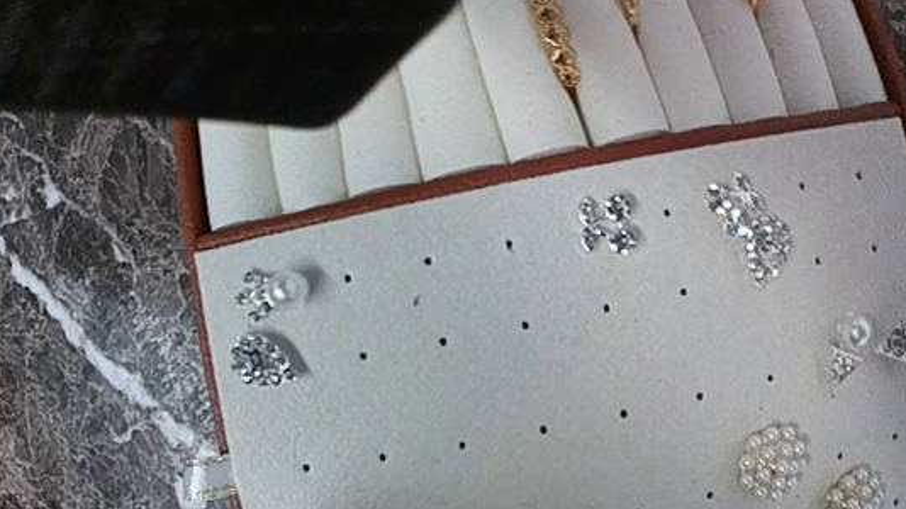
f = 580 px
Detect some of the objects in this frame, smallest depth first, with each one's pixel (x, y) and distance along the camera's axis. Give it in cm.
1. silver crystal earring: [854, 331], 8.2 cm
2. pearl cluster earring: [774, 458], 8.3 cm
3. silver crystal earring: [609, 223], 9.4 cm
4. silver crystal earring: [257, 358], 10.4 cm
5. pearl earring: [262, 294], 10.5 cm

